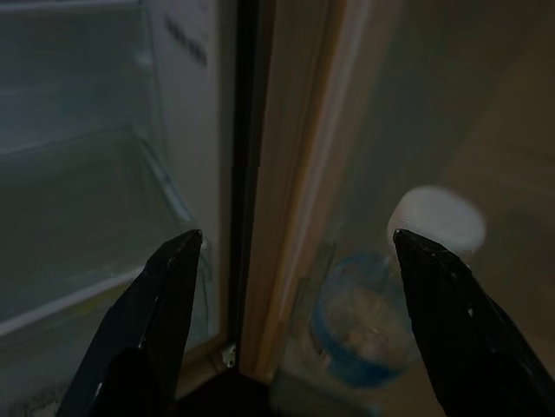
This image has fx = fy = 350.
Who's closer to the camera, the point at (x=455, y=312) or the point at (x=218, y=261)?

the point at (x=455, y=312)

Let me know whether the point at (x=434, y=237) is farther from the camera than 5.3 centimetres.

yes

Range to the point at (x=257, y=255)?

about 31.9 centimetres

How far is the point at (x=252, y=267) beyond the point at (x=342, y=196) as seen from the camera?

about 8.5 centimetres

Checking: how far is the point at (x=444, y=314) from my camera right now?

about 7.8 centimetres

